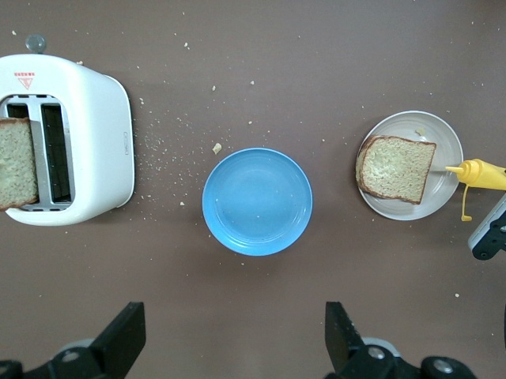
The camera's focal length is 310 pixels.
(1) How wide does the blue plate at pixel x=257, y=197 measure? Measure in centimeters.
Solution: 19.6
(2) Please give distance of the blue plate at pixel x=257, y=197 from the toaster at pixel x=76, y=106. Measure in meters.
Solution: 0.317
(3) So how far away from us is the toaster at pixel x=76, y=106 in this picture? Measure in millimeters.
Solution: 383
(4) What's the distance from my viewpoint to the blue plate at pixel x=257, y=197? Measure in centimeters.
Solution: 56.7
